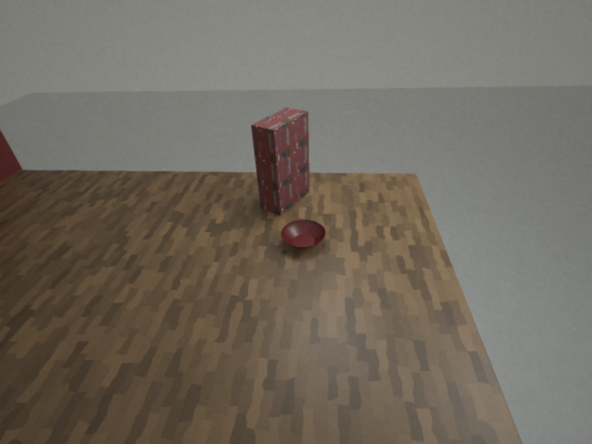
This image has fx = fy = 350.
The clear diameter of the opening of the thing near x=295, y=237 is 0.087 m.
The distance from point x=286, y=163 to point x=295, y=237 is 0.159 m.
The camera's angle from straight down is 54 deg.
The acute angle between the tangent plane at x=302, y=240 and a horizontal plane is 0 deg.
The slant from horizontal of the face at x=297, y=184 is 90 deg.
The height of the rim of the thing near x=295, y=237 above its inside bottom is 0.022 m.
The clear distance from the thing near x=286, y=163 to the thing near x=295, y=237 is 0.062 m.
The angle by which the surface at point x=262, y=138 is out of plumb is 0 deg.
